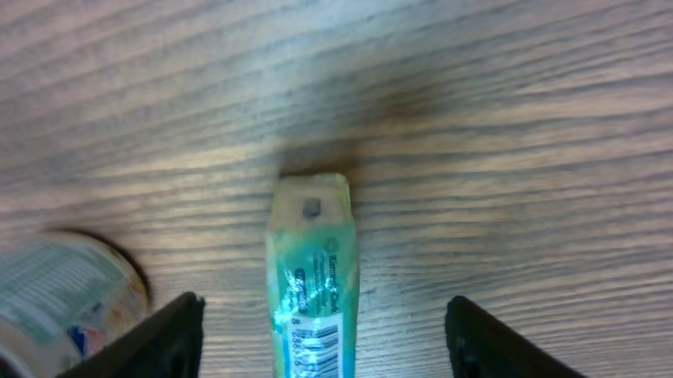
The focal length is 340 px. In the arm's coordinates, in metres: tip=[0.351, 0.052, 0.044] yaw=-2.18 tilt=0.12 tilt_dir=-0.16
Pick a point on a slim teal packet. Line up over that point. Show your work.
Slim teal packet: at (312, 263)
Going straight down, the gripper lands at: (332, 312)
Error right in the image: about -0.006 m
Error up in the image: about 0.017 m
Image right, in the arm's axes = (cos(yaw), sin(yaw)) = (cos(-2.18), sin(-2.18)) = (-0.572, -0.820)
Image up, in the arm's axes = (-sin(yaw), cos(yaw)) = (0.820, -0.572)
Move = error right * image right + error up * image up = -0.006 * (-0.572, -0.820) + 0.017 * (0.820, -0.572) = (0.017, -0.005) m
Target = tip + move = (0.351, 0.052) + (0.017, -0.005) = (0.368, 0.047) m
Length of the move = sqrt(0.017^2 + (-0.005)^2) = 0.018 m
Lined up before moving (within 0.02 m)? 0.018 < 0.02, so yes
